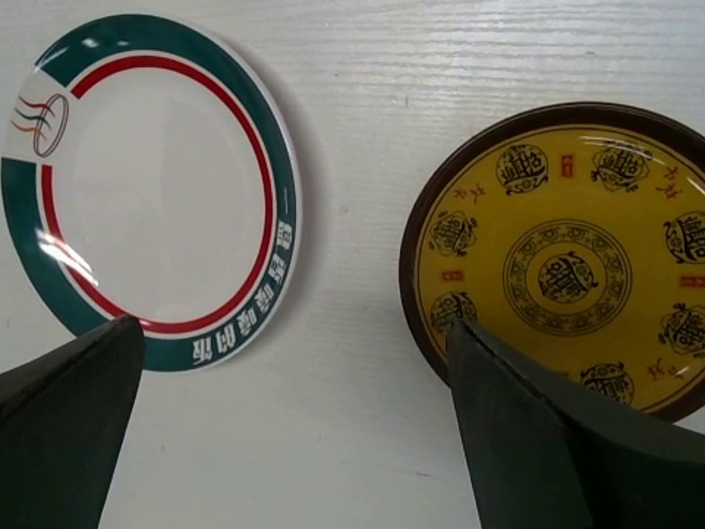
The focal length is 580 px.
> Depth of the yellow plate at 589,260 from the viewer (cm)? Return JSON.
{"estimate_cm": 26.4}
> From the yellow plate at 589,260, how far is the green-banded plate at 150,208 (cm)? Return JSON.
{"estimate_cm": 23.8}
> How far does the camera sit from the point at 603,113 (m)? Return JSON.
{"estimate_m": 0.239}
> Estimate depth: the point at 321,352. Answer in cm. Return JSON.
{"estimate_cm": 31.8}
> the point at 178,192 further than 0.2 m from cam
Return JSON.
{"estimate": true}
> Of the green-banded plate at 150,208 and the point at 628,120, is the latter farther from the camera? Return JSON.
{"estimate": false}
